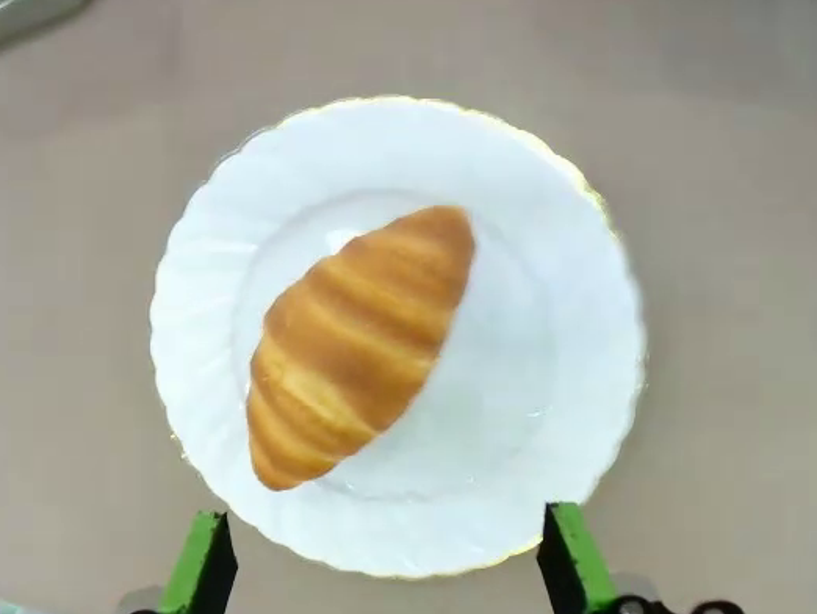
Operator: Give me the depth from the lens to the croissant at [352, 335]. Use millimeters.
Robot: 207 millimeters
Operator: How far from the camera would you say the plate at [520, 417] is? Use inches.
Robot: 9.7 inches
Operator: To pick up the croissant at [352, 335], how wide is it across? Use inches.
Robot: 2.6 inches
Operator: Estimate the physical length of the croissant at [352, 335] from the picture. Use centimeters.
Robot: 12.4 centimeters
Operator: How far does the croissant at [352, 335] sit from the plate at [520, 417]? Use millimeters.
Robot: 90 millimeters
